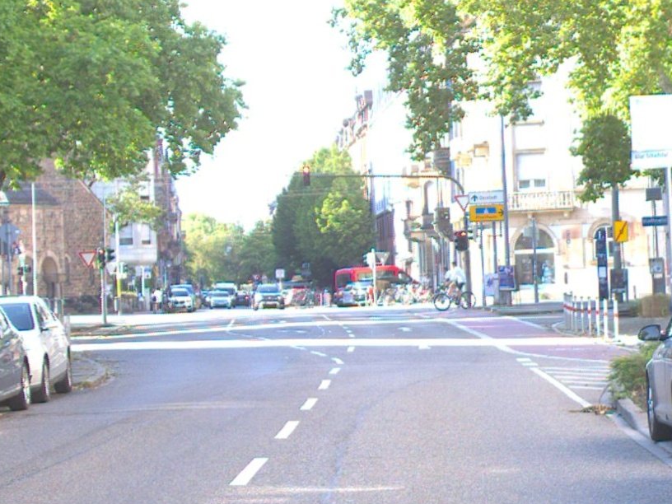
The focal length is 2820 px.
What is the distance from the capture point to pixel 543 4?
63.4m

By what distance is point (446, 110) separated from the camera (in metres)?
76.3

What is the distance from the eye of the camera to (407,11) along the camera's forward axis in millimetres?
72738

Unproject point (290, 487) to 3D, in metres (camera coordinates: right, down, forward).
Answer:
(-0.33, 1.67, 20.19)

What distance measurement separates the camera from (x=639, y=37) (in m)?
63.3

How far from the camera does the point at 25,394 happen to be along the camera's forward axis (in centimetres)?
3370

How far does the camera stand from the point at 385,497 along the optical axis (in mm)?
19407

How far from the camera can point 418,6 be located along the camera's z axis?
237 ft

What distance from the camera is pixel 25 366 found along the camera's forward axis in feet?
111

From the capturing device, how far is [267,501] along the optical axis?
62.8 feet
